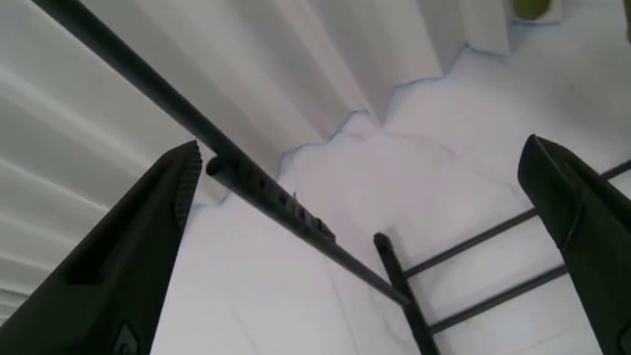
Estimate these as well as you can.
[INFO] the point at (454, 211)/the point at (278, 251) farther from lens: the point at (278, 251)
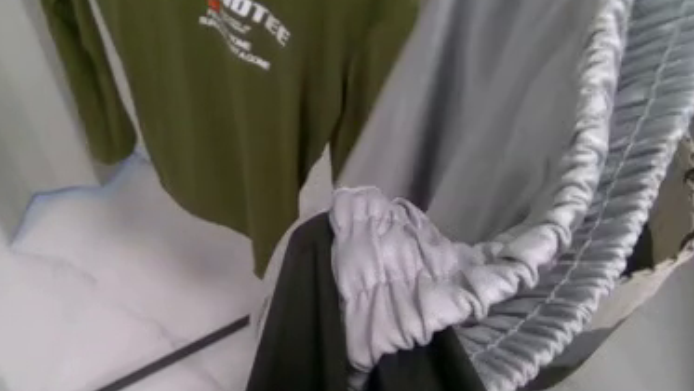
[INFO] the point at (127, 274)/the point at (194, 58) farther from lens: the point at (127, 274)
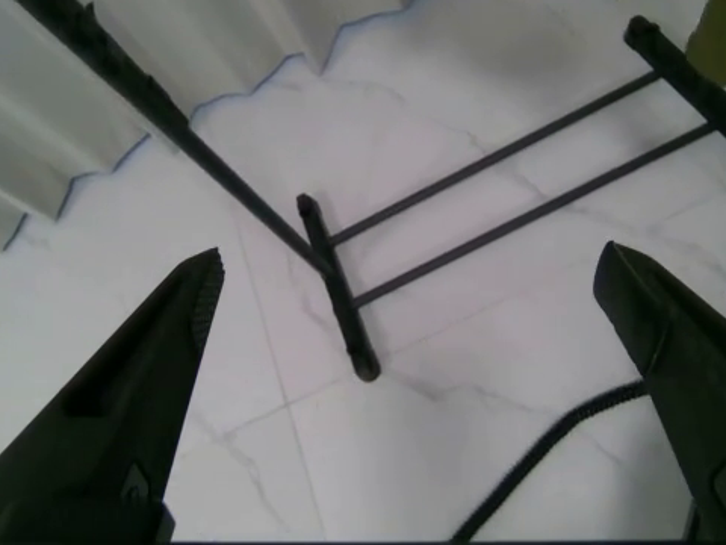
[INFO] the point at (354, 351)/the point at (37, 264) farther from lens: the point at (37, 264)
